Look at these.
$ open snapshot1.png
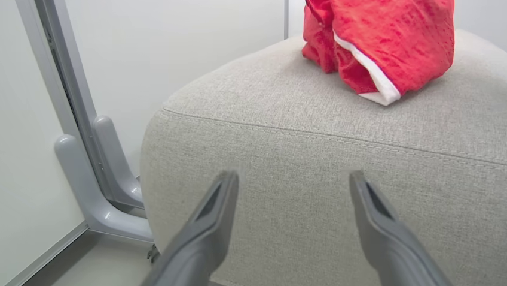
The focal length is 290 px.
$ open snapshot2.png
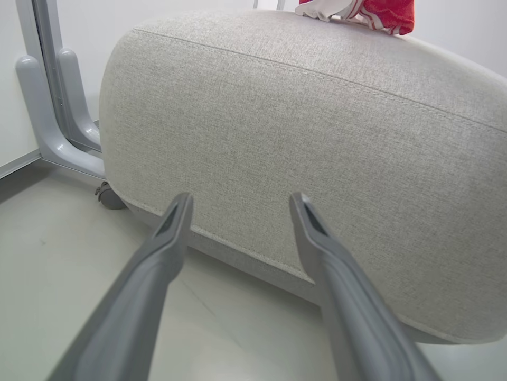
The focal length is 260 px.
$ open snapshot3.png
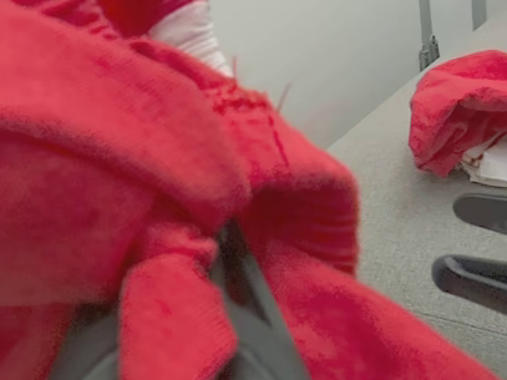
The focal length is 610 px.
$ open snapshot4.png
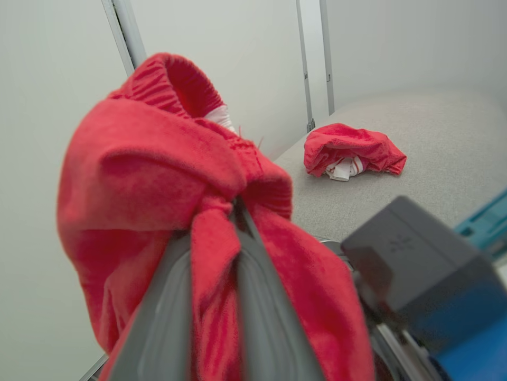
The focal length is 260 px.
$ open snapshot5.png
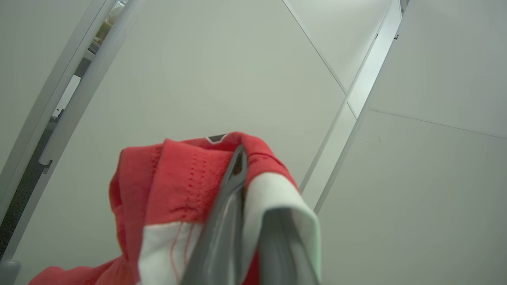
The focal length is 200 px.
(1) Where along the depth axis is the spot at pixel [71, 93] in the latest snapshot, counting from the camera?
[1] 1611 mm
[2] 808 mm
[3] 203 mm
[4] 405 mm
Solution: [4] 405 mm
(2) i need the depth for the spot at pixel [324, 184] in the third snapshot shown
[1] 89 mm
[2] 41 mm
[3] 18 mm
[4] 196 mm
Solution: [1] 89 mm
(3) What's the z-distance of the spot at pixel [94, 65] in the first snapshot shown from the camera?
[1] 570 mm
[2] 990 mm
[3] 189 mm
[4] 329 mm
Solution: [1] 570 mm
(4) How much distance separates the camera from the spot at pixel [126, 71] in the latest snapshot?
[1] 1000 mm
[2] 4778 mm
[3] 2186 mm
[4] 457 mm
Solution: [4] 457 mm
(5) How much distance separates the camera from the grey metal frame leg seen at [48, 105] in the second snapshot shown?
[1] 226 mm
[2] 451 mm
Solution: [2] 451 mm
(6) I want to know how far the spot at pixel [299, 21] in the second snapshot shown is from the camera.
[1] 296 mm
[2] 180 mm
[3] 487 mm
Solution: [1] 296 mm
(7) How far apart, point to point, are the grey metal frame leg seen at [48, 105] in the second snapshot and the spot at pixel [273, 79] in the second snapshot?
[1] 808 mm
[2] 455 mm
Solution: [2] 455 mm
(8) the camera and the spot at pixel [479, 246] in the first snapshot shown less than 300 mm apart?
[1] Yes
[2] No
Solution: [1] Yes
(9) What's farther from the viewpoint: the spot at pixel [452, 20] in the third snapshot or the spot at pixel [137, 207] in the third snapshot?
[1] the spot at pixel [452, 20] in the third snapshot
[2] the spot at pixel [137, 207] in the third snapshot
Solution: [1] the spot at pixel [452, 20] in the third snapshot
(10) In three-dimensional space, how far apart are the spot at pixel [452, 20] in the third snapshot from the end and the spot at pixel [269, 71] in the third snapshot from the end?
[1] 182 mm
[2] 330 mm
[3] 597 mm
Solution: [3] 597 mm
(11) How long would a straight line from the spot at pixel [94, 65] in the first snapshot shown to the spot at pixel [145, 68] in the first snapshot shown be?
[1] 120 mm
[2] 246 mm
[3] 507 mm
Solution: [1] 120 mm
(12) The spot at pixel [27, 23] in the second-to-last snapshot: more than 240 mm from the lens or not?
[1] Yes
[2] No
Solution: [1] Yes
